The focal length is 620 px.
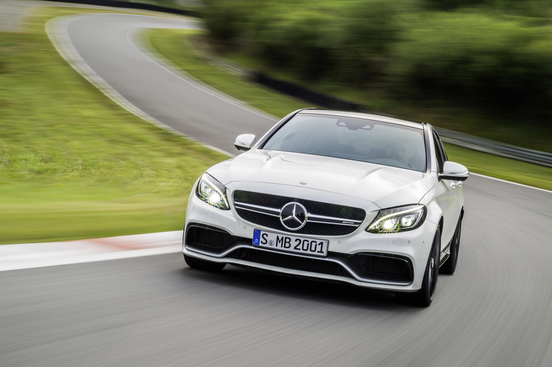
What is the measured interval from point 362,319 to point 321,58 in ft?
90.6

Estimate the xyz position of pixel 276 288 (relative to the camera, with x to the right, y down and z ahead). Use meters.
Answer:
(0.00, 0.80, 4.72)

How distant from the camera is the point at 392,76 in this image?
86.2 feet

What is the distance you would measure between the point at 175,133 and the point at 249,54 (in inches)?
814

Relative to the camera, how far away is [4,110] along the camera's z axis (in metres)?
16.1

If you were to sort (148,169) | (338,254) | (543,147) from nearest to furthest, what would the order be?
1. (338,254)
2. (148,169)
3. (543,147)

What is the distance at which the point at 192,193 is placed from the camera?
4848 mm

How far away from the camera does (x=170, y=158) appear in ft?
44.0

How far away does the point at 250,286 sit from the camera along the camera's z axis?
4684mm

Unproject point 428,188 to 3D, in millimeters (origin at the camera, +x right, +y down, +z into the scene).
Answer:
(1210, 36, 4887)

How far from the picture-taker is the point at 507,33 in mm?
21500

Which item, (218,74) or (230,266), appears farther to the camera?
(218,74)

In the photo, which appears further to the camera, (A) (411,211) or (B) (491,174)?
(B) (491,174)

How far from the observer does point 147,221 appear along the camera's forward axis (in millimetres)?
6949

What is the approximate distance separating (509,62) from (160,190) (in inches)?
606

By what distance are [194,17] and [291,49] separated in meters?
15.9

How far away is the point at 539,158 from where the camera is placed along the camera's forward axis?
18266 millimetres

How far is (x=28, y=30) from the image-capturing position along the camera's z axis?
101 ft

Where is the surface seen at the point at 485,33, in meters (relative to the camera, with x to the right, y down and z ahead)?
(7.59, -5.42, 22.39)

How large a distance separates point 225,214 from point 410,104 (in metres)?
21.9

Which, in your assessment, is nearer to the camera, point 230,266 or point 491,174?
point 230,266

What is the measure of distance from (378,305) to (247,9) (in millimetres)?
34795

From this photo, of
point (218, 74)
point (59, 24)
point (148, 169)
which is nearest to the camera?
point (148, 169)
